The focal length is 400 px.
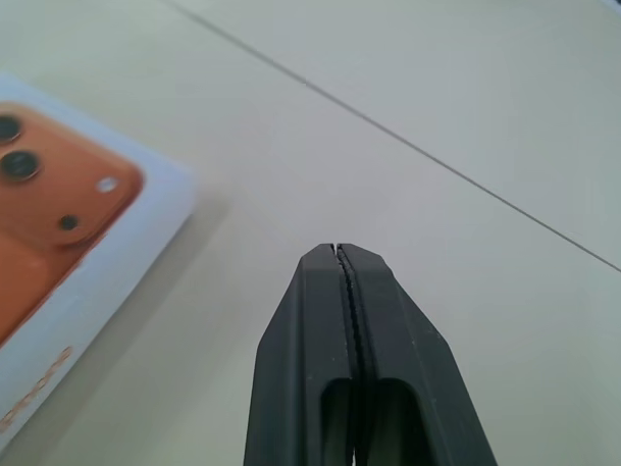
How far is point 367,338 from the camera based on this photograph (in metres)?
0.064

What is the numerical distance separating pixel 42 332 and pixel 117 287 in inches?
1.15

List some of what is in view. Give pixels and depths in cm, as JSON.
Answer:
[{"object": "lid", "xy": [41, 242], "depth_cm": 12.9}]

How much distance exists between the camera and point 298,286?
0.074m

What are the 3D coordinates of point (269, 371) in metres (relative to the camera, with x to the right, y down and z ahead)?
(-0.006, 0.021, 0.061)

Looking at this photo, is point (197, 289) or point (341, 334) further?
point (197, 289)

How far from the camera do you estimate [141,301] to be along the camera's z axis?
16.0cm

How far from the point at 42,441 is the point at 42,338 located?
0.037 metres

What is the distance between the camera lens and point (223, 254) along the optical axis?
178 mm

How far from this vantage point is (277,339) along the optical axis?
0.216 ft

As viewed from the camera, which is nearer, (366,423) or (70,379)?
(366,423)

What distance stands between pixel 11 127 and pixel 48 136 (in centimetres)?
1.3

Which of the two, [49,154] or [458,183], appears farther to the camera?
[458,183]

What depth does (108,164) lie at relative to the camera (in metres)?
0.147

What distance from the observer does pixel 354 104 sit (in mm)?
250

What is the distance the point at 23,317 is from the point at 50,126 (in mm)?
74

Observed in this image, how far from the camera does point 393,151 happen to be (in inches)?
9.26

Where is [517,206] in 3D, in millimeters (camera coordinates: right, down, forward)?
(120, -15, 234)
